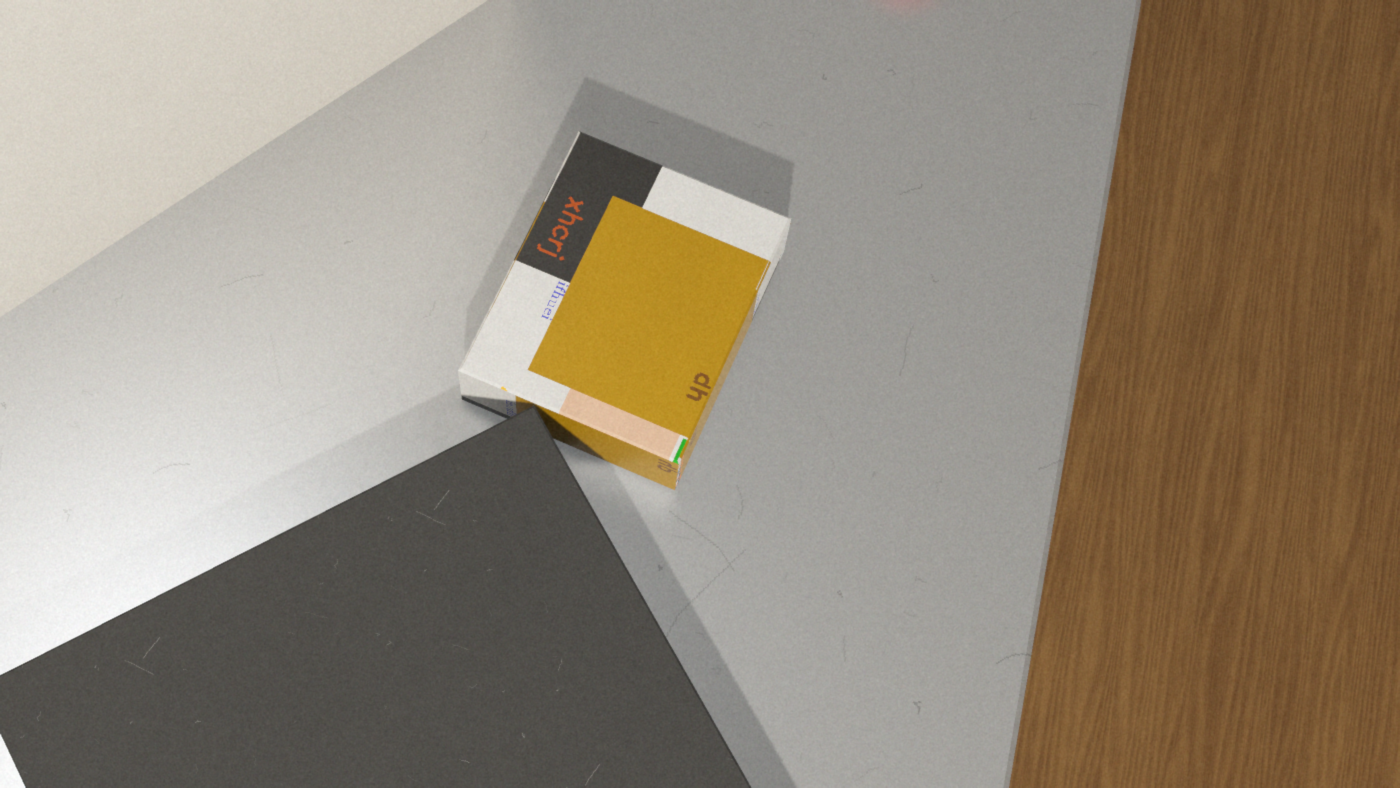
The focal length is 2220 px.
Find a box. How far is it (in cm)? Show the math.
Location: (625, 309)
Edges: (561, 441), (683, 174)
Size in pixels = sqrt((683 - 561)^2 + (441 - 174)^2) = 294 px
True size ≈ 9.5 cm
Distance = focal length * true size / size in pixels = 2220 * 9.5 / 294 = 71.7 cm
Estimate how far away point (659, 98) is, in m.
0.76
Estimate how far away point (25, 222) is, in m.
0.68
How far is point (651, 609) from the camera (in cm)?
69.5
